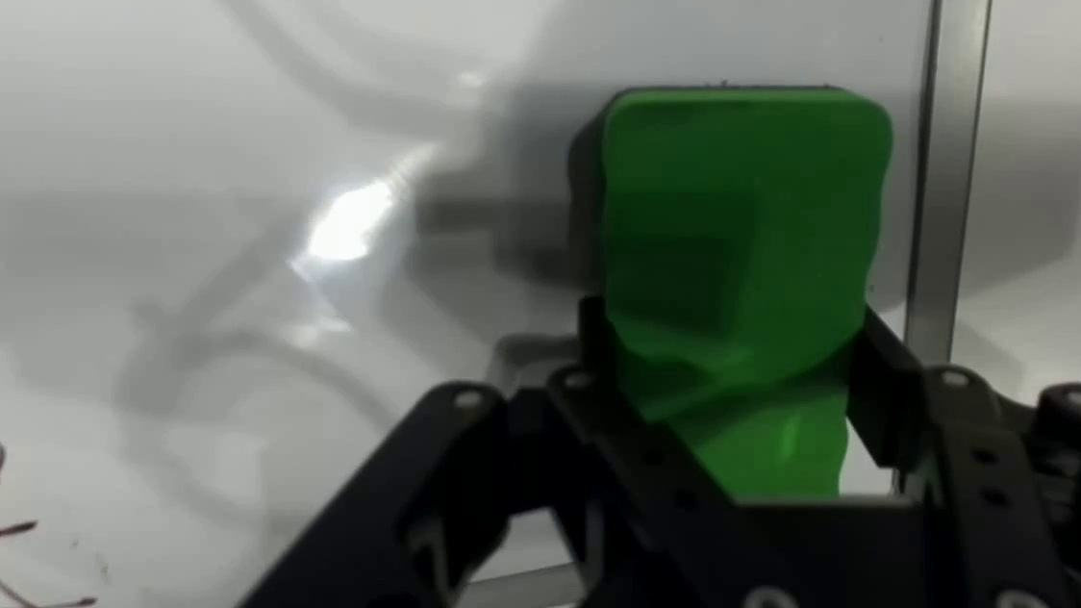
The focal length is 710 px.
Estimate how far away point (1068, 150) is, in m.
0.18
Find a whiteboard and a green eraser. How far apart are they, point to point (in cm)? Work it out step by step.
Whiteboard: pixel (288, 94), depth: about 14.8 cm
Green eraser: pixel (744, 168), depth: about 13.7 cm
Offset across the image: about 9.5 cm
Depth offset = 14.8 - 13.7 = 1.1 cm
Straight-line distance = sqrt(offset across the image^2 + depth offset^2) = sqrt(9.5^2 + 1.1^2) = 9.6 cm
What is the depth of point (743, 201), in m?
0.14
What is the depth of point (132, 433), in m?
0.17
